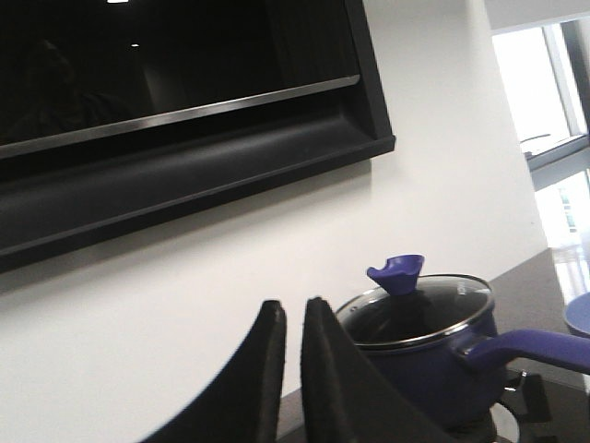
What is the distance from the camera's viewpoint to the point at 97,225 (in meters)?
0.523

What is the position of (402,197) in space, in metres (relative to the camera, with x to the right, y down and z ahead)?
(0.188, -0.010, 0.797)

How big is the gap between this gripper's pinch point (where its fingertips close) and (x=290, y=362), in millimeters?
605

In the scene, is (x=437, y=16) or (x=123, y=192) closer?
(x=123, y=192)

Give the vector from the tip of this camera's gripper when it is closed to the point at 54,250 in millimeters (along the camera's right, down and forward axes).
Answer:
(-266, 20, 391)

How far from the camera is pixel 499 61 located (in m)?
0.921

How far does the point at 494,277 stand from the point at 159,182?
2.161ft

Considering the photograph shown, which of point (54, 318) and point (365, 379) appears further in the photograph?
point (54, 318)

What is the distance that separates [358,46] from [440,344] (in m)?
0.465

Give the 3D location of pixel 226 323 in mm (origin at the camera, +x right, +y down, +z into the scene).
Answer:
(-97, 170, 642)

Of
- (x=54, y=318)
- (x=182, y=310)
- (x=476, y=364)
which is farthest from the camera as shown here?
(x=182, y=310)

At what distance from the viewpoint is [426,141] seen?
2.718ft

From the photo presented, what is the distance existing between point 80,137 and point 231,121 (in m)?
0.193

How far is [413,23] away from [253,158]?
0.429 metres

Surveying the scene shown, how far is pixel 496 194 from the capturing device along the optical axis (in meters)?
0.899

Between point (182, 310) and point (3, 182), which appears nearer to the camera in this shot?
point (3, 182)

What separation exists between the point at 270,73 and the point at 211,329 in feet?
1.243

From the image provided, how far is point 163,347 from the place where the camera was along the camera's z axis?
60.1 centimetres

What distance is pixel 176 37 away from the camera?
2.025 feet

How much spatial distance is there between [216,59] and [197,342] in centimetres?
39.3

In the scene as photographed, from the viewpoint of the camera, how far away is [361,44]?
0.688 m

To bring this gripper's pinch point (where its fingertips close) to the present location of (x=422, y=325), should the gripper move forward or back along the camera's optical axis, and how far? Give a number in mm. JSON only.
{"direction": "forward", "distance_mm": 286}

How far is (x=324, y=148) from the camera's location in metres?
0.683

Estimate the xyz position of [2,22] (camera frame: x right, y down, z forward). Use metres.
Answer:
(-0.335, -0.206, 0.524)

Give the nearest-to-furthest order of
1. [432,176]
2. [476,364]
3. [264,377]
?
[264,377] → [476,364] → [432,176]

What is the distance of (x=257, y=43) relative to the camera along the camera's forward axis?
0.673 meters

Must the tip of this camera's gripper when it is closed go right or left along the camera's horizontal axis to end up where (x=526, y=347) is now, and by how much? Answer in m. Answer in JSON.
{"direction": "right", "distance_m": 0.159}
